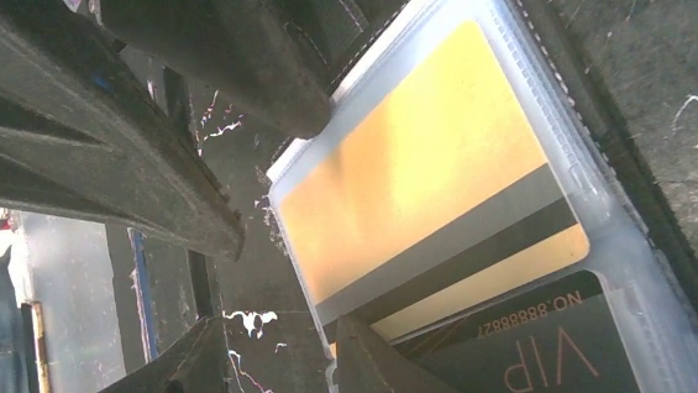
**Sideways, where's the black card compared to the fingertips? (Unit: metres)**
0.051 m right

